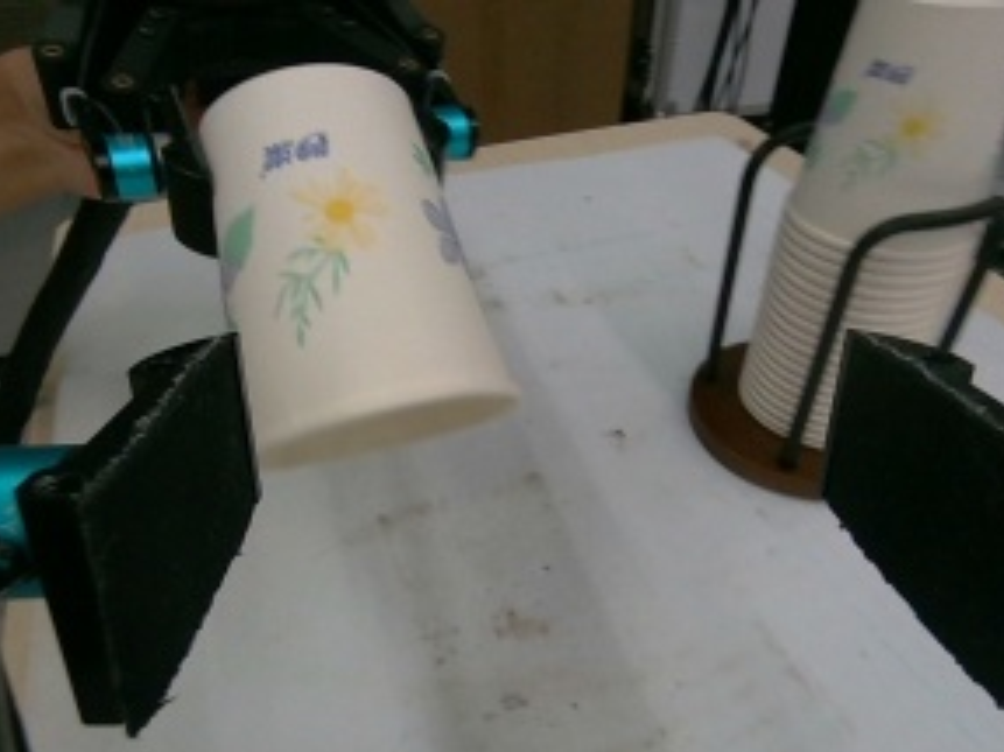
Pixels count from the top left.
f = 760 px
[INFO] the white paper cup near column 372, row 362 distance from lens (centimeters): 14.9
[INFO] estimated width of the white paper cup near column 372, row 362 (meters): 0.051
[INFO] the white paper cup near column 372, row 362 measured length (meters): 0.085
